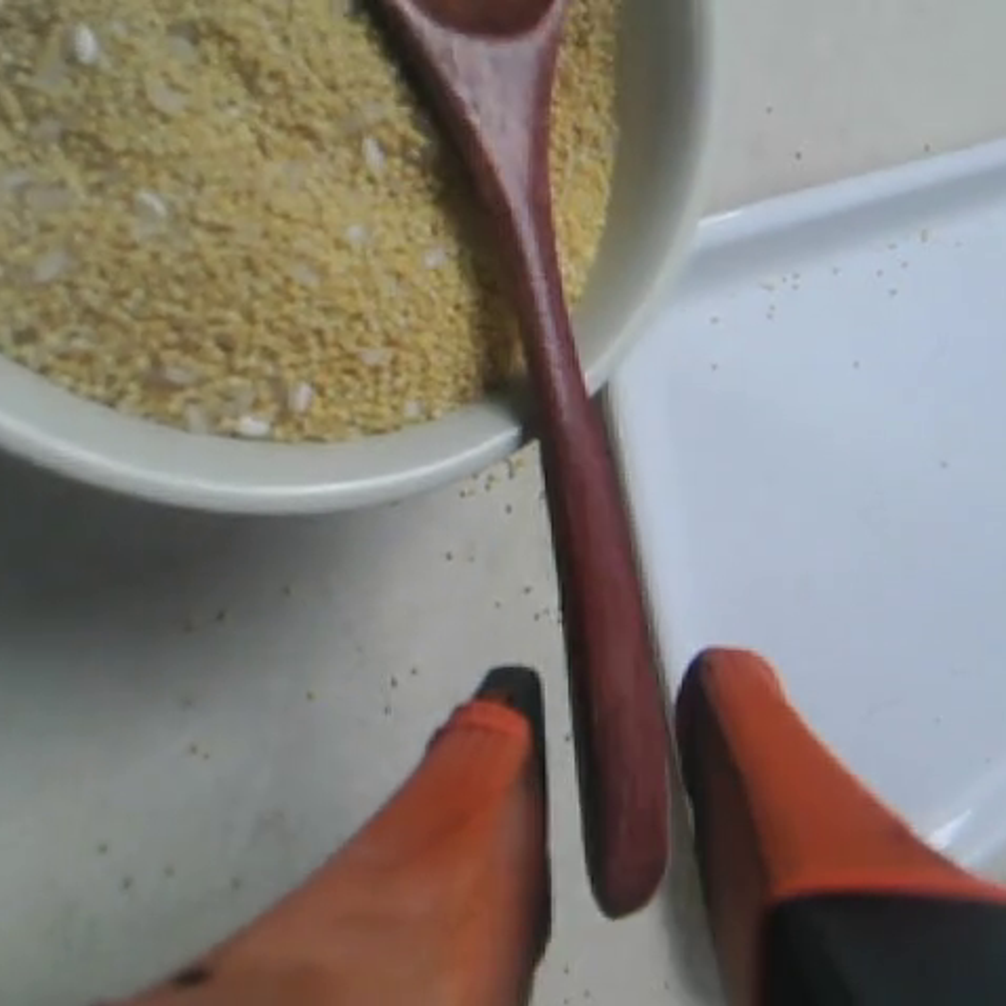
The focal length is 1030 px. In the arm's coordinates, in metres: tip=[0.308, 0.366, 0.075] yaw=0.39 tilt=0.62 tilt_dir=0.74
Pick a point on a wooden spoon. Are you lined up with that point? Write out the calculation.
Wooden spoon: at (480, 53)
Where the gripper would land if lowered straight down: (625, 753)
Gap right in the picture ≈ 0.002 m
Gap up in the picture ≈ 0.084 m
Picture right, in the arm's axes = (cos(yaw), sin(yaw)) = (cos(0.39), sin(0.39)) = (0.925, 0.380)
Picture up, in the arm's axes = (-sin(yaw), cos(yaw)) = (-0.380, 0.925)
Move = gap right × picture right + gap up × picture up = 0.002 × (0.925, 0.380) + 0.084 × (-0.380, 0.925) = (-0.030, 0.078) m
Goal = tip + move = (0.308, 0.366) + (-0.030, 0.078) = (0.278, 0.444) m
Distance to move = √((-0.030)² + 0.078²) = 0.084 m
Lined up (within 0.02 m)? 0.084 ≥ 0.02, so no
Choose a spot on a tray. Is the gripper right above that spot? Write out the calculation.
Tray: at (935, 411)
Where the gripper would land if lowered straight down: (625, 753)
Gap right in the picture ≈ 0.165 m
Gap up in the picture ≈ 0.024 m
Picture right, in the arm's axes = (cos(yaw), sin(yaw)) = (cos(0.39), sin(0.39)) = (0.925, 0.380)
Picture up, in the arm's axes = (-sin(yaw), cos(yaw)) = (-0.380, 0.925)
Move = gap right × picture right + gap up × picture up = 0.165 × (0.925, 0.380) + 0.024 × (-0.380, 0.925) = (0.144, 0.085) m
Goal = tip + move = (0.308, 0.366) + (0.144, 0.085) = (0.452, 0.451) m
Distance to move = √(0.144² + 0.085²) = 0.167 m
Lined up (within 0.02 m)? 0.167 ≥ 0.02, so no
